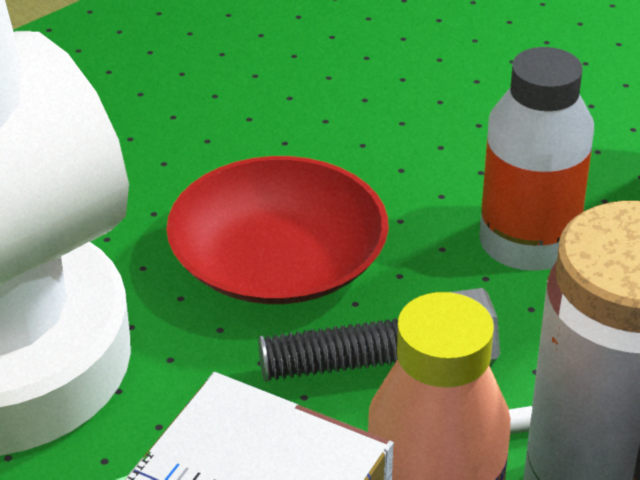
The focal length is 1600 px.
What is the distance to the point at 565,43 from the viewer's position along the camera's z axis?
0.876m

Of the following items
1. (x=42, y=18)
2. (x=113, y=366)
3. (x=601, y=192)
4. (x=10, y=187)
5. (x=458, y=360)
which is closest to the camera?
(x=458, y=360)

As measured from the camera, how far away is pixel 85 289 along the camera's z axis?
672mm

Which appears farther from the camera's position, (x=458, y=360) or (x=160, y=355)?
(x=160, y=355)

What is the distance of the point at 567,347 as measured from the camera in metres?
0.547

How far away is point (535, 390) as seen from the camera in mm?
587

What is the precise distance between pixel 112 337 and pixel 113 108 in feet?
0.680

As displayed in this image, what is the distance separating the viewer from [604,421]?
1.824ft

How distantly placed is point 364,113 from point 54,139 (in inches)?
10.22

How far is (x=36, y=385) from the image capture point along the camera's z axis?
0.630 m

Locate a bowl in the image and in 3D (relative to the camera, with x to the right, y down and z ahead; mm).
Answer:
[277,229], at (-20, -5, 749)

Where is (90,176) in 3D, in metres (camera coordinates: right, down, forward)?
(-0.087, -0.024, 0.610)

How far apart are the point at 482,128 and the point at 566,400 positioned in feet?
0.915

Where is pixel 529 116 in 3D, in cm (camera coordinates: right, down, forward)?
(9.0, -5.3, 68.8)

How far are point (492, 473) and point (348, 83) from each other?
1.185 ft

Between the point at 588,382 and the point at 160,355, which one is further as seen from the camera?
the point at 160,355

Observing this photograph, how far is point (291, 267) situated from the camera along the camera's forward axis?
2.392ft

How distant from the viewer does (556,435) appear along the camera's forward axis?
57.5 centimetres
